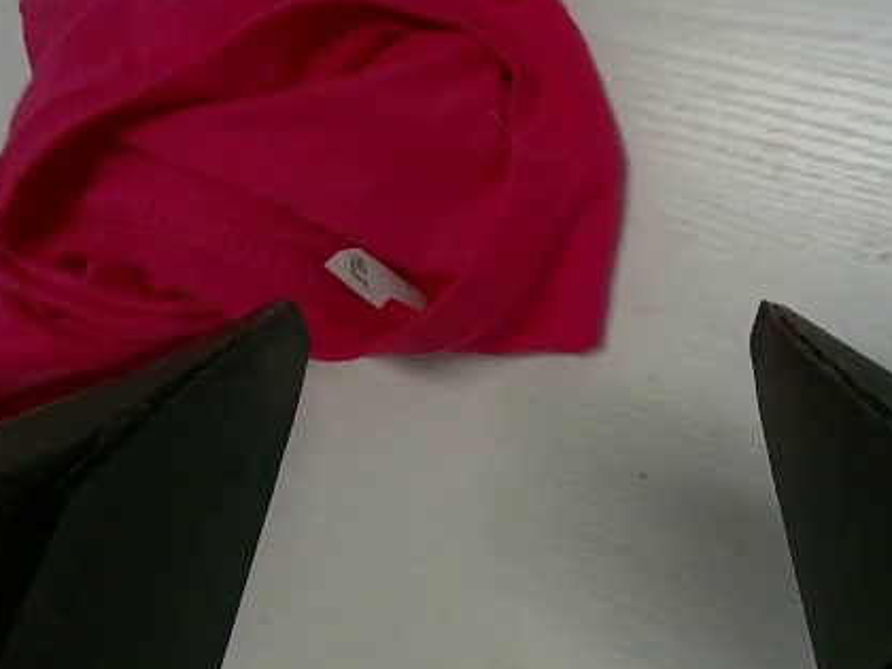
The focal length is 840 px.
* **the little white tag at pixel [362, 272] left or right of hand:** Left
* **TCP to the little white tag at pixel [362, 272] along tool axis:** 7.5 cm
